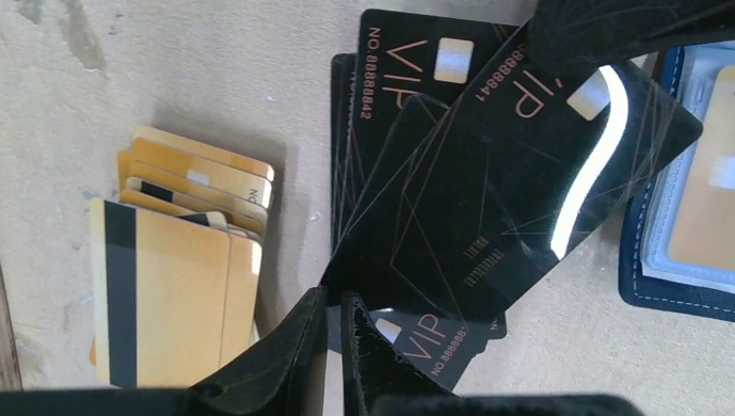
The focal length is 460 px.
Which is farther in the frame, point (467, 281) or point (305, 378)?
point (467, 281)

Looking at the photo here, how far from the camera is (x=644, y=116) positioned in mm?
115

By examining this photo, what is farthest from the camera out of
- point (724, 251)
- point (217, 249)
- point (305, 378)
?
point (217, 249)

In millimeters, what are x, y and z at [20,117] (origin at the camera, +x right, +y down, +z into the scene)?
(-141, -37, 183)

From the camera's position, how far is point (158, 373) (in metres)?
0.181

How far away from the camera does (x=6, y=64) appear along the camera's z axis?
176mm

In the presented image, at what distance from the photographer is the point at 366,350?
0.297ft

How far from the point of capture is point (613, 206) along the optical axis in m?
0.124

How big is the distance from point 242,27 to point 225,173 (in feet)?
0.164

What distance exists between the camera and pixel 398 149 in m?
0.132

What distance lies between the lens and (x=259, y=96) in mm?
163

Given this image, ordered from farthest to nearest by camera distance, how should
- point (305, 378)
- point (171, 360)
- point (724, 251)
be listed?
point (171, 360) > point (724, 251) > point (305, 378)

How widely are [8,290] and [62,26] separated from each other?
134mm

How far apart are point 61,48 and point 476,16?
5.94 inches

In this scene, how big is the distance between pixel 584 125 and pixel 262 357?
9.6cm

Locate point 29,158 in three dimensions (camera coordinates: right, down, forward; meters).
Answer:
(-0.142, -0.021, 0.189)

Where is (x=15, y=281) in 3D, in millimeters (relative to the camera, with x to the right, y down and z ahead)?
(-169, 35, 213)

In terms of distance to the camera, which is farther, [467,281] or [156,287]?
[156,287]

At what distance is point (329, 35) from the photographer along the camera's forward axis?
15.2 cm

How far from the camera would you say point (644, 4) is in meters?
0.087

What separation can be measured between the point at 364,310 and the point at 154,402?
0.089 meters

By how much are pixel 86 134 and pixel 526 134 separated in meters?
0.165
